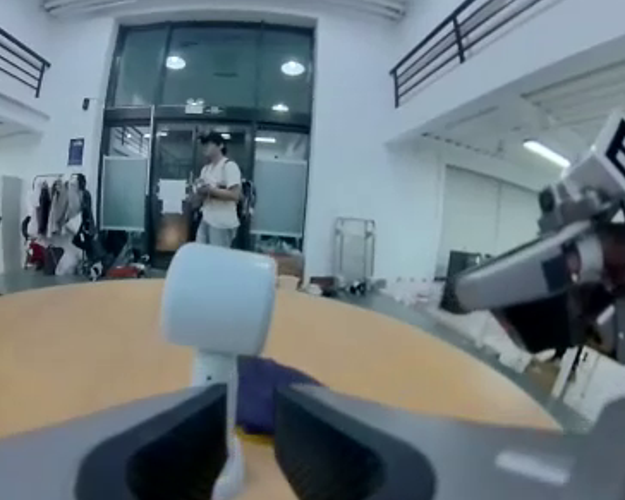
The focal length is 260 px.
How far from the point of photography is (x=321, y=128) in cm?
357.0

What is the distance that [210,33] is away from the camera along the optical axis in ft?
10.497

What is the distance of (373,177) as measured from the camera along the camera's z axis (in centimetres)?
385.1

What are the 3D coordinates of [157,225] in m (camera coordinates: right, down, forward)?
(-2.212, -0.372, 3.263)

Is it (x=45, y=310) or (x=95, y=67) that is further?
(x=95, y=67)

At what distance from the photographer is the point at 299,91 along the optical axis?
144.15 inches

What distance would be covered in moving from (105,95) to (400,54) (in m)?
4.561

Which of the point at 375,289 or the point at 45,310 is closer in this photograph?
the point at 45,310

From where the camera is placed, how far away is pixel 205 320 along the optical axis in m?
0.116

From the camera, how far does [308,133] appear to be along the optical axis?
12.451 ft

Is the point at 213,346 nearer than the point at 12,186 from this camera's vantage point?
Yes

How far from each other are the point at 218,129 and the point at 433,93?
286.4 centimetres

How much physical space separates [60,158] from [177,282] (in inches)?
175.05

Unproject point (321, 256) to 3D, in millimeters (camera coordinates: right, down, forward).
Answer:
(139, 97, 3757)

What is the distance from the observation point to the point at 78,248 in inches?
97.71

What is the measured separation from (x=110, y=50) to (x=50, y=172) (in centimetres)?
216.4

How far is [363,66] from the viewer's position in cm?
361.0

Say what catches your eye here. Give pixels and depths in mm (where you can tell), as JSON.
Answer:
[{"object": "table", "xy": [11, 382]}, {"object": "cloth", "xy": [275, 385]}, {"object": "fan", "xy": [220, 294], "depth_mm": 118}]
